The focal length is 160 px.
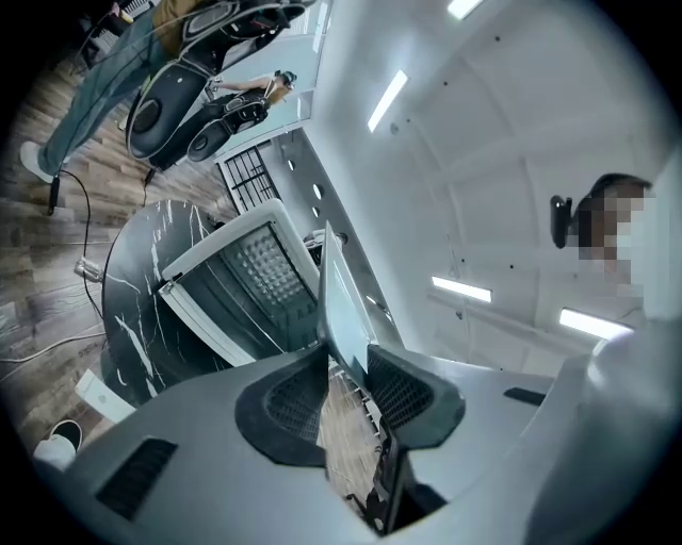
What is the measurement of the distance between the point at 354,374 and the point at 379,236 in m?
3.863

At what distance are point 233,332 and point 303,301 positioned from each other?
0.285 meters

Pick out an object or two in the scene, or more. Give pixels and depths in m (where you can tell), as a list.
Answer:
- oven (230, 282): 0.397 m
- round black marble table (132, 298)

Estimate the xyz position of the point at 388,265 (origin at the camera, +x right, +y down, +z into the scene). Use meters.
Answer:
(1.089, -0.117, 3.901)

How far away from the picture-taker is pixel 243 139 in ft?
7.865

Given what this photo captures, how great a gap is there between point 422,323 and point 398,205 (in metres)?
3.498

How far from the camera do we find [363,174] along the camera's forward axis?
10.703ft

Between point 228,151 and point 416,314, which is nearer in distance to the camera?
point 228,151

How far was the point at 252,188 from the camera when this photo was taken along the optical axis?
118.37 inches

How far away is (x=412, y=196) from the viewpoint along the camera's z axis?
121.92 inches

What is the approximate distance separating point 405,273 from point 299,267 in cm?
413.6

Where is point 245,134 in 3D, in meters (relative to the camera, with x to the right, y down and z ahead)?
(-1.980, -2.730, 2.352)

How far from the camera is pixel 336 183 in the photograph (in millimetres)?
3264

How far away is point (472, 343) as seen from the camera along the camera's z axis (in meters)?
3.370

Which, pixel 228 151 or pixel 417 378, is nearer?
pixel 417 378

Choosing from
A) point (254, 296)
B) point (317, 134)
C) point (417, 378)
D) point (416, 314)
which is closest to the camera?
point (417, 378)

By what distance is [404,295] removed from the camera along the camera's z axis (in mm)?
4179

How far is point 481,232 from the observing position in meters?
2.286
